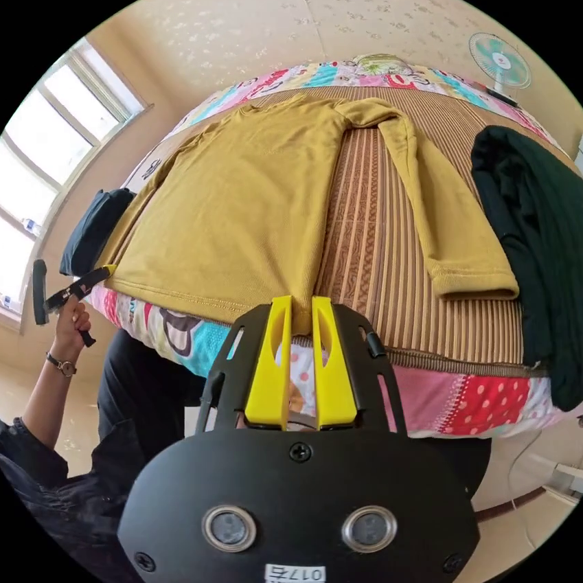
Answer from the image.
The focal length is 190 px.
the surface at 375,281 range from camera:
18.4 cm.
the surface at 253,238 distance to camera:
23.8 cm.
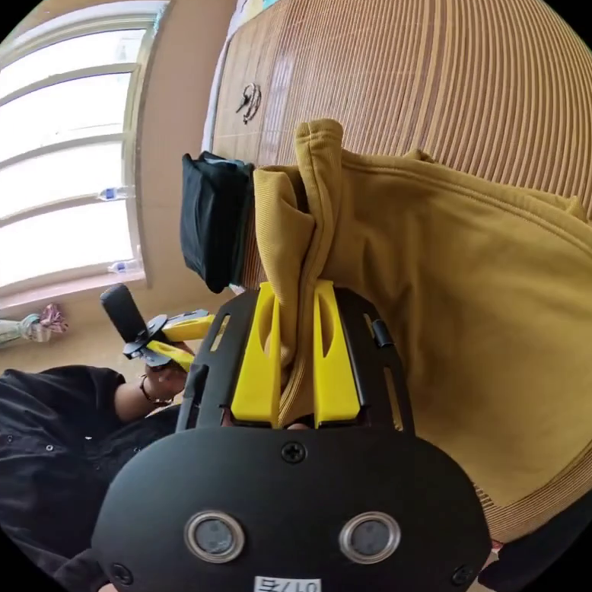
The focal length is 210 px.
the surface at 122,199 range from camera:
94.2 cm.
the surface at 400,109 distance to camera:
16.7 cm.
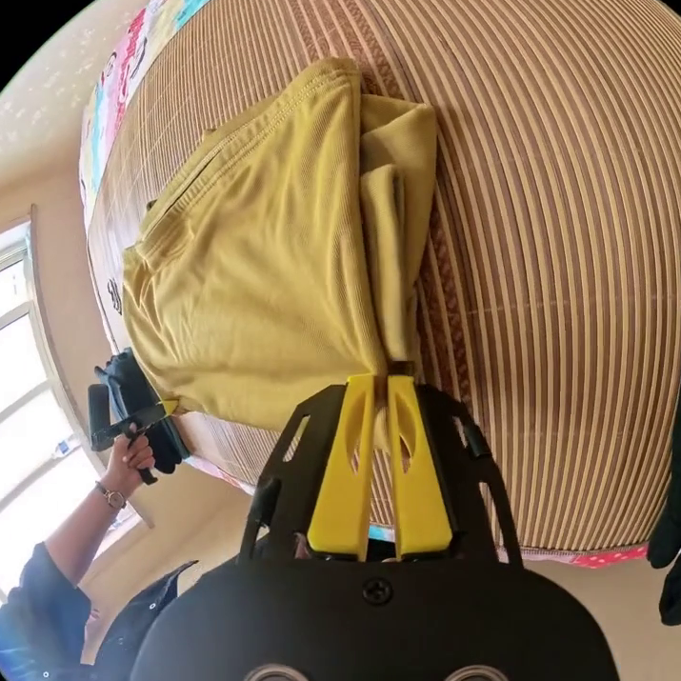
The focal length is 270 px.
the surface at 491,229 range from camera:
10.8 cm.
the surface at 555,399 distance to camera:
10.8 cm.
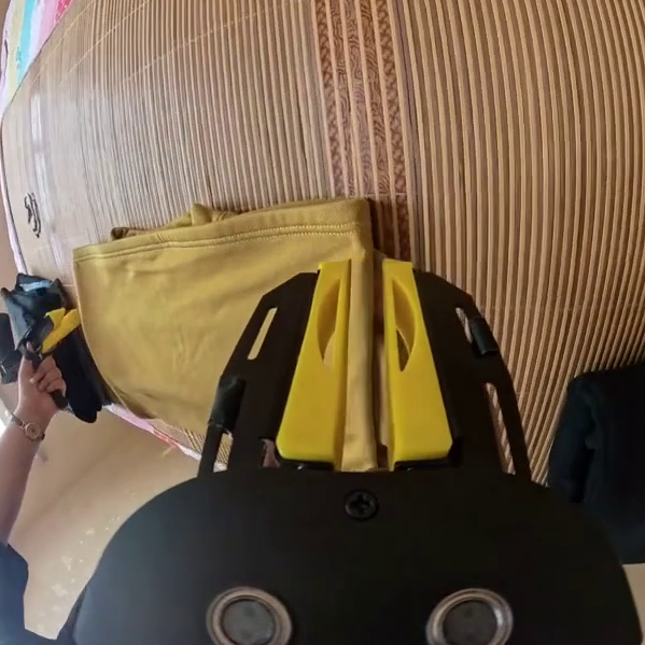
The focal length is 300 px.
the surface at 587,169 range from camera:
14.1 cm.
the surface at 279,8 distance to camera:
16.2 cm.
